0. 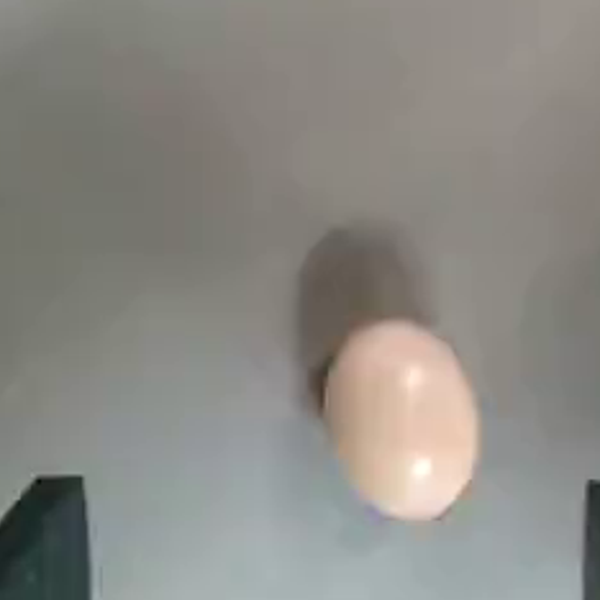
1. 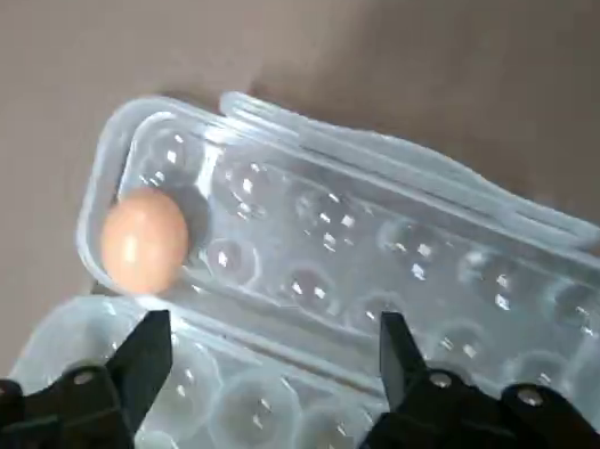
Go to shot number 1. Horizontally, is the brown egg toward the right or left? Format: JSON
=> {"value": "left"}
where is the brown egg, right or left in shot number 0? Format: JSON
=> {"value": "right"}
